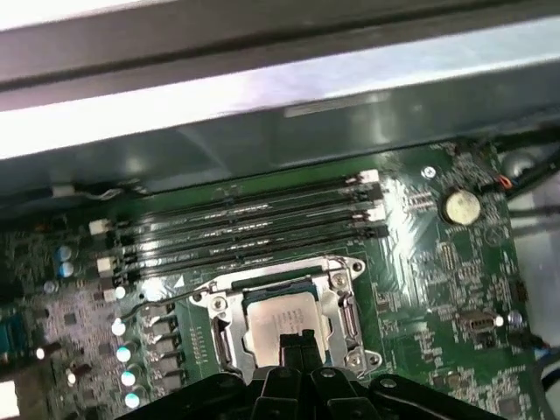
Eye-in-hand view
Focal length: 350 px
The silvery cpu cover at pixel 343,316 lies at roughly 197 millimetres from the camera.
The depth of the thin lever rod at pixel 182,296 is 200 millimetres.
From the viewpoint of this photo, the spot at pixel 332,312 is 195 millimetres away.
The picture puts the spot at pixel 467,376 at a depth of 204 millimetres.
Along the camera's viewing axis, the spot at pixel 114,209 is 199 millimetres out.
